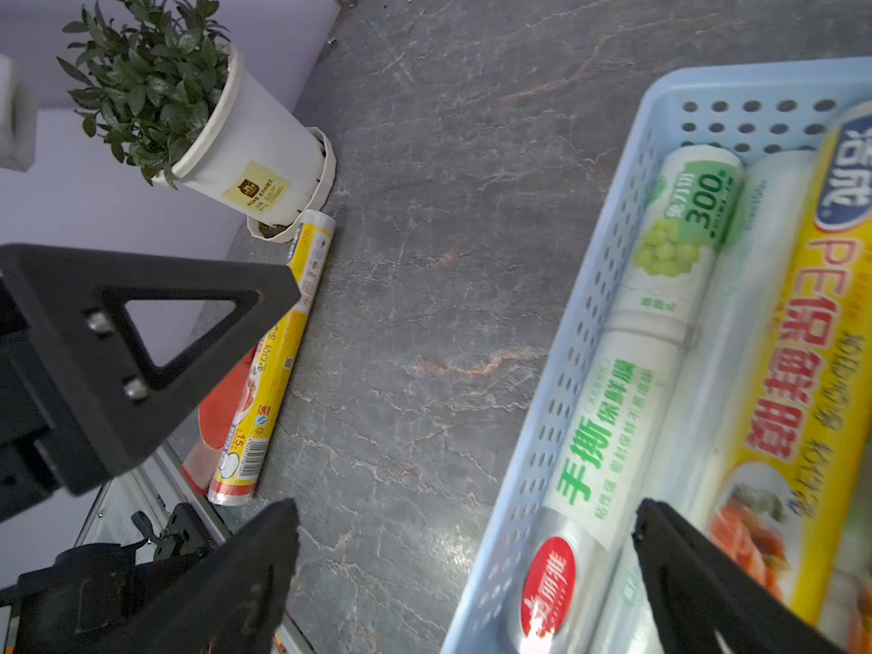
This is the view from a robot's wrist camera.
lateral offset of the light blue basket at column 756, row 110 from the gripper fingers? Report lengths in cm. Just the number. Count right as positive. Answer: 16
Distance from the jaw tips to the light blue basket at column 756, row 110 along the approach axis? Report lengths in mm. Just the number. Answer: 163
